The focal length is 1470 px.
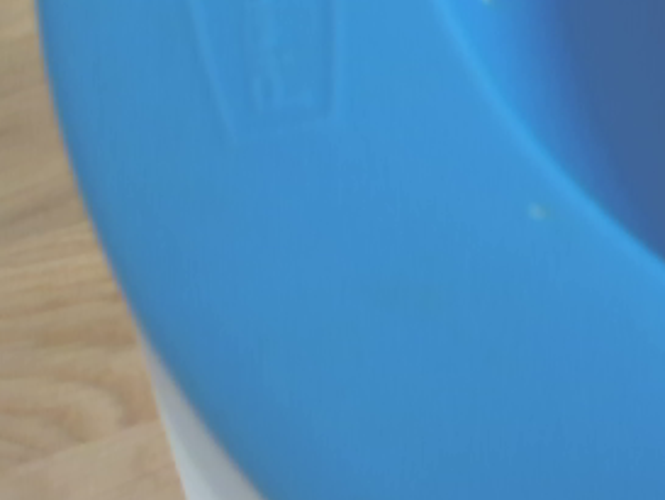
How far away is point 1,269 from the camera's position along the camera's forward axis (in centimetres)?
34.9

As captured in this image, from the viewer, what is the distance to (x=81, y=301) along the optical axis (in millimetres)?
349

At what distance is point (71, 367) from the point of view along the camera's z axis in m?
0.343

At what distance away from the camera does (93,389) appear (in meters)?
0.342

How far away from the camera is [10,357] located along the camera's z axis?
1.125ft
